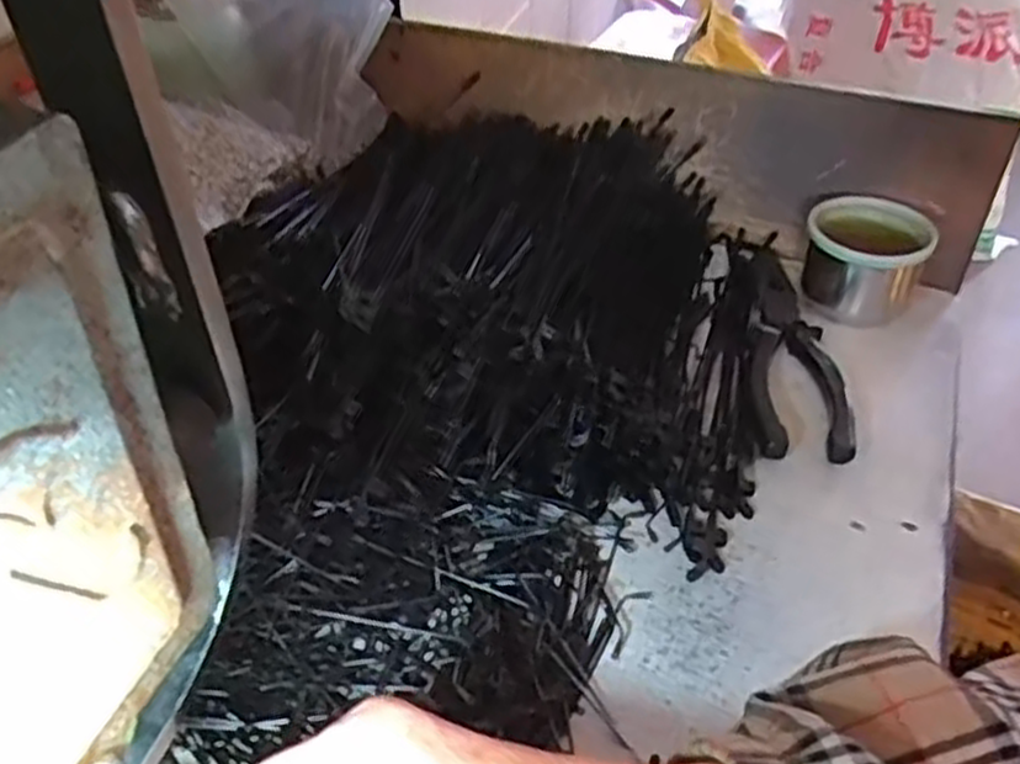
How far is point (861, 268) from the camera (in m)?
0.514
